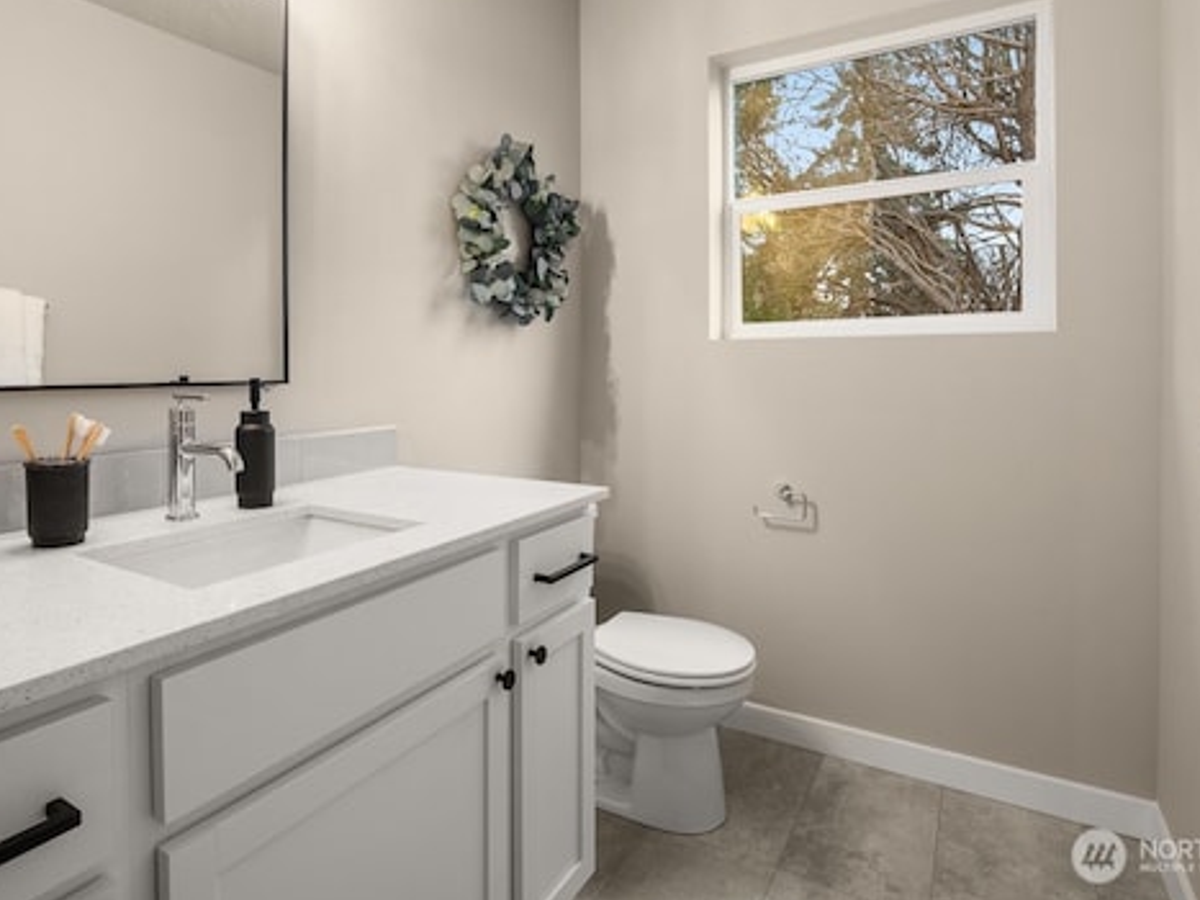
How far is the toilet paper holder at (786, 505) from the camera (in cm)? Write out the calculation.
Edges: (753, 509), (818, 509)
True size ≈ 20.2 cm
Apparent size = 818 - 753 = 65 px
Focal length ≈ 750 px
Depth = focal length × true size / apparent size = 750 × 20.2 / 65 = 233.1 cm
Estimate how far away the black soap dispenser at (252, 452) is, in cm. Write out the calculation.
Edges: (255, 378), (254, 509)
True size ≈ 24.1 cm
Apparent size = √((255 - 254)² + (509 - 378)²) = 131 px
Depth = focal length × true size / apparent size = 750 × 24.1 / 131 = 138.0 cm
